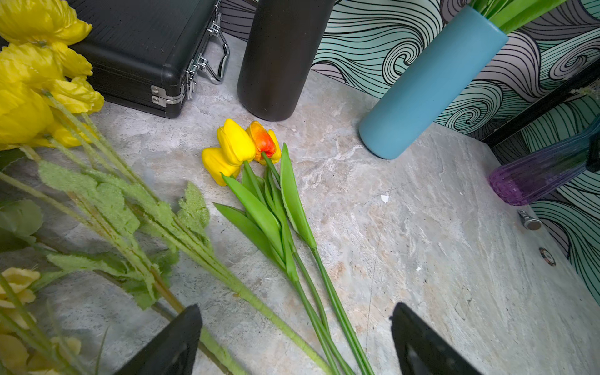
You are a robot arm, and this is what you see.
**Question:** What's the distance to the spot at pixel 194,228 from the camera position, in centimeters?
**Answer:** Depth: 20cm.

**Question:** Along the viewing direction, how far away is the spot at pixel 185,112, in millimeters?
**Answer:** The camera is 295mm from the spot at pixel 185,112.

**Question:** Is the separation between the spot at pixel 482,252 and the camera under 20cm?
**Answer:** no

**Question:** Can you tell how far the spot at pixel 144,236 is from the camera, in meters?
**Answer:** Looks like 0.20m.

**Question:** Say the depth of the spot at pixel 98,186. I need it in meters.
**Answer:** 0.16m from the camera.

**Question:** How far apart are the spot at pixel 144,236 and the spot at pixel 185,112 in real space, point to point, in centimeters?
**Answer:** About 17cm apart.

